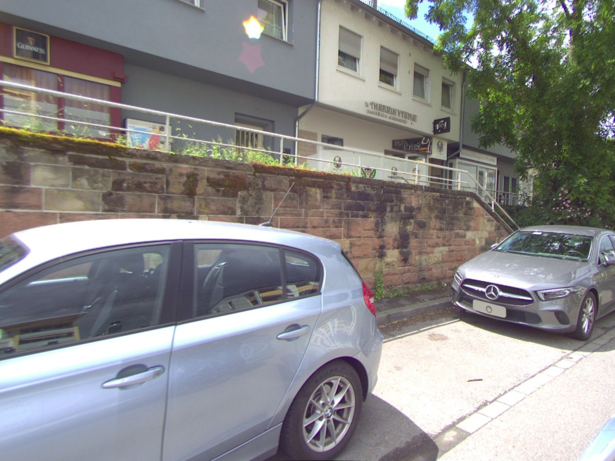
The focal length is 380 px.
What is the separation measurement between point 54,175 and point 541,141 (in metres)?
13.7

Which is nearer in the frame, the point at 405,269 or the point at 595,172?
the point at 405,269

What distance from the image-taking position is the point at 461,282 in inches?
226

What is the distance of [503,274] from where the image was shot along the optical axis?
199 inches

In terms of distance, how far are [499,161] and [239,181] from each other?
19779 millimetres

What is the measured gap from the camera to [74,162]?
3636mm

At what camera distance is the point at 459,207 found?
769 centimetres

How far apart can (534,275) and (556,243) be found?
337 centimetres

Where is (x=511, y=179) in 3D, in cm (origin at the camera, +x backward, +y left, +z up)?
(-2162, -1174, 280)

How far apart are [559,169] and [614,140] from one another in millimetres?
2807

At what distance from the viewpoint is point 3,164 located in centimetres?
332

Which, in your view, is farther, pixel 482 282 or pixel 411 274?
pixel 411 274

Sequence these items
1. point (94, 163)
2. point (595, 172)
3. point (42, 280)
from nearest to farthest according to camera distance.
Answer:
1. point (42, 280)
2. point (94, 163)
3. point (595, 172)

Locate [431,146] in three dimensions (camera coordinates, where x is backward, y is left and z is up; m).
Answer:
(-15.23, -4.99, 3.27)

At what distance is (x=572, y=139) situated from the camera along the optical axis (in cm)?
1151

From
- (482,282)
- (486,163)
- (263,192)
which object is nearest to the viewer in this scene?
(263,192)

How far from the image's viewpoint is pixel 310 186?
5.33 m

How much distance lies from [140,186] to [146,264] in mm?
1550

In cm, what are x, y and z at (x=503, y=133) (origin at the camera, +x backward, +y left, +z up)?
(-1373, -720, 344)

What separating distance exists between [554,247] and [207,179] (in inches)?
243

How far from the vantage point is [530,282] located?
480 cm

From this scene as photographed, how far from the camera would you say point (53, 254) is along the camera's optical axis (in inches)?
62.3

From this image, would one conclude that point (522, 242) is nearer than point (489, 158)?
Yes
